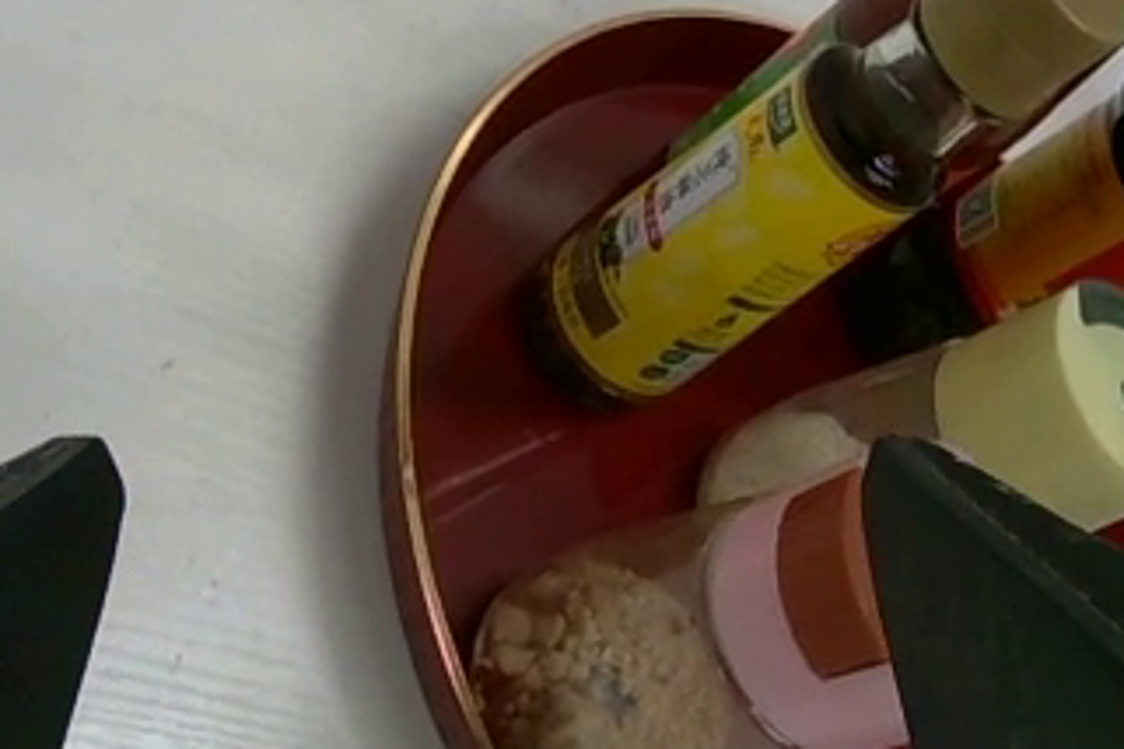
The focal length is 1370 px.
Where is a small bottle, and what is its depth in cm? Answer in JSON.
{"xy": [828, 159], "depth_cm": 25.8}
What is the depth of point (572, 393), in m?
0.33
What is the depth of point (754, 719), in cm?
22.7
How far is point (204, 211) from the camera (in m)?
0.30
